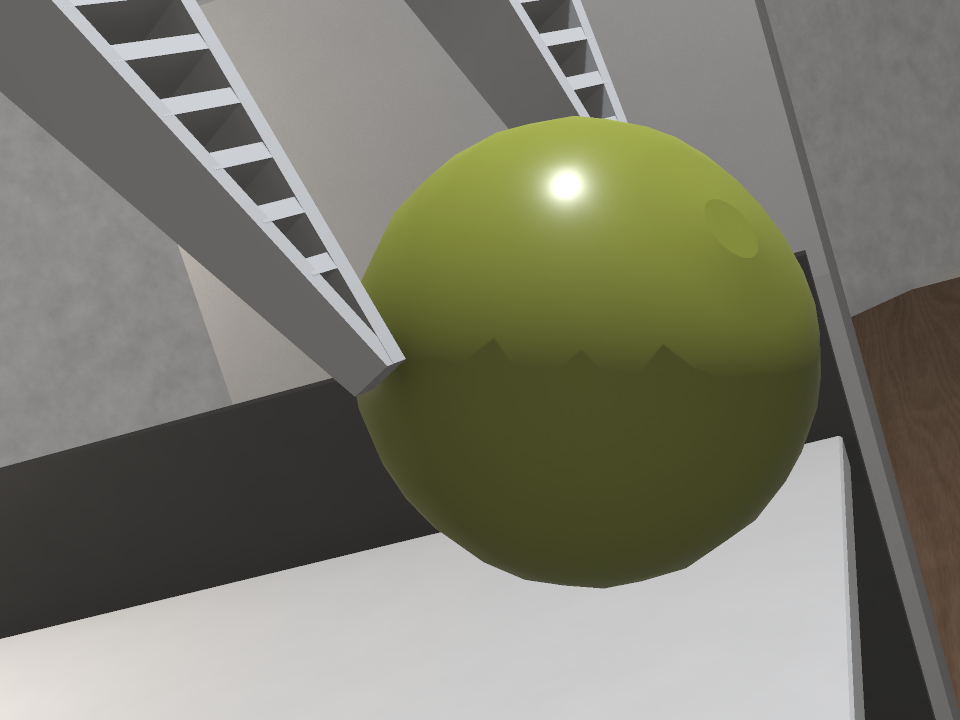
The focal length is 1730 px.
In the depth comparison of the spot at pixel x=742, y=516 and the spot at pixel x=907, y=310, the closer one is the spot at pixel x=742, y=516.
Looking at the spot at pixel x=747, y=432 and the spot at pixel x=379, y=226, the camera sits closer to the spot at pixel x=747, y=432.
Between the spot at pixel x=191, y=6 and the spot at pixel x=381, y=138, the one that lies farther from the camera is the spot at pixel x=381, y=138.
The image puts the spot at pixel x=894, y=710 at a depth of 1.38 m.
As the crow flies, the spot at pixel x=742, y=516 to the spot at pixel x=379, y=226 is 1.17 m.
